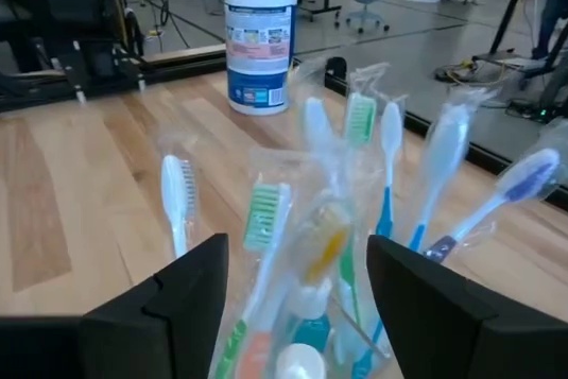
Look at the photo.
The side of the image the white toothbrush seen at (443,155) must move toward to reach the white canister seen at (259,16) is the left.
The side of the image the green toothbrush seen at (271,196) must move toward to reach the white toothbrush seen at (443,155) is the right.
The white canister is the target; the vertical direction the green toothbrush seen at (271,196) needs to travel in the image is up.
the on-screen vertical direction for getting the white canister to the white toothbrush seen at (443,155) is down
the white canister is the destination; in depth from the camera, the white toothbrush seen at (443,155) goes farther
